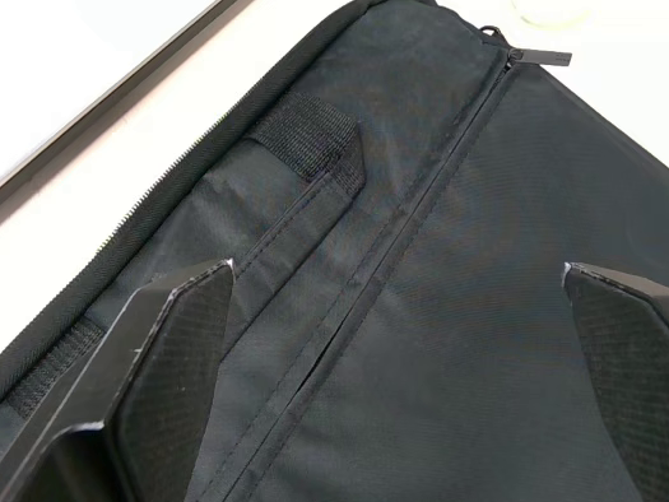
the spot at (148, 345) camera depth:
6.8 cm
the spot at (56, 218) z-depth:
21.1 cm
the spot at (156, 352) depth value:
6.8 cm
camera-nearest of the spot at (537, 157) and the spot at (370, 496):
the spot at (370, 496)
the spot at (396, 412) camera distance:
21.4 cm
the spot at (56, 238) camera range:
20.9 cm
